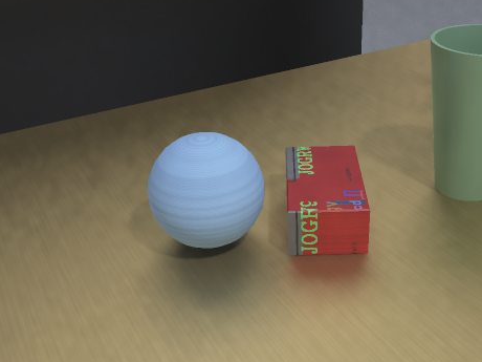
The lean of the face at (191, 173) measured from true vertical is 44°.
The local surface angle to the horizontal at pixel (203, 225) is 86°.
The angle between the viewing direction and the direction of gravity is 61°.
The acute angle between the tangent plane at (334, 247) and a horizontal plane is 90°.
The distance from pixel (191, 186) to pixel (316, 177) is 8 cm.
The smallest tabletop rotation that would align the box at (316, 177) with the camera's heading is 5°.
